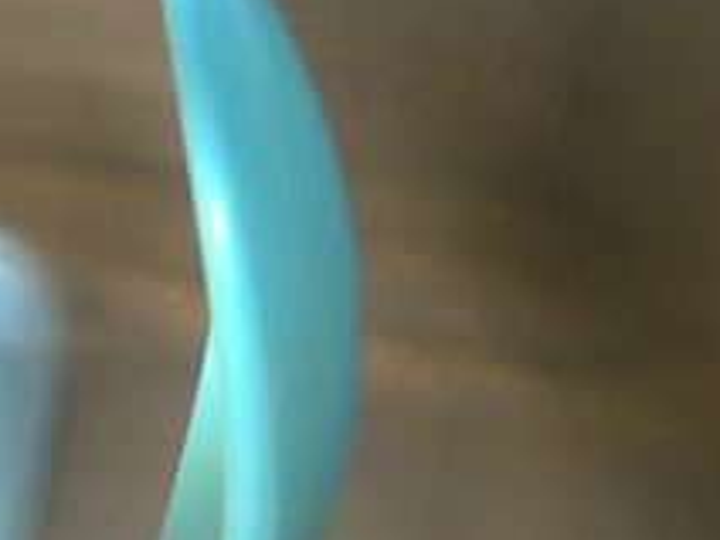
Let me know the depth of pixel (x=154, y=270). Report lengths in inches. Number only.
13

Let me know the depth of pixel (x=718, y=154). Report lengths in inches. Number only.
14

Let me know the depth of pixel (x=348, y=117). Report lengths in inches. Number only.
13

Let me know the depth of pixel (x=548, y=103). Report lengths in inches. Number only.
14

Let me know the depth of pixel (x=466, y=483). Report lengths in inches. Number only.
13

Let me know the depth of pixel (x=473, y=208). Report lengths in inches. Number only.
14

